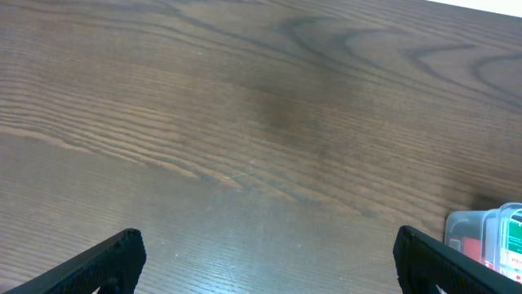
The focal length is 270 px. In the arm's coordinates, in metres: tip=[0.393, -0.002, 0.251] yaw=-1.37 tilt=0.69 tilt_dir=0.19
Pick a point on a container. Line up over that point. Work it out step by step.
Container: pixel (484, 231)
Where the gripper would land: (258, 218)
Offset right in the image ≈ 0.254 m
Offset up in the image ≈ -0.010 m
Image right, in the arm's axes = (cos(yaw), sin(yaw)) = (cos(-1.37), sin(-1.37)) = (0.199, -0.980)
Image up, in the arm's axes = (-sin(yaw), cos(yaw)) = (0.980, 0.199)
Move = offset right · image right + offset up · image up = 0.254 · (0.199, -0.980) + (-0.010) · (0.980, 0.199) = (0.041, -0.251) m
Target = tip + move = (0.393, -0.002) + (0.041, -0.251) = (0.434, -0.253) m
Distance to move = √(0.041² + (-0.251)²) = 0.254 m
Already lined up (within 0.02 m)? 0.254 ≥ 0.02, so no
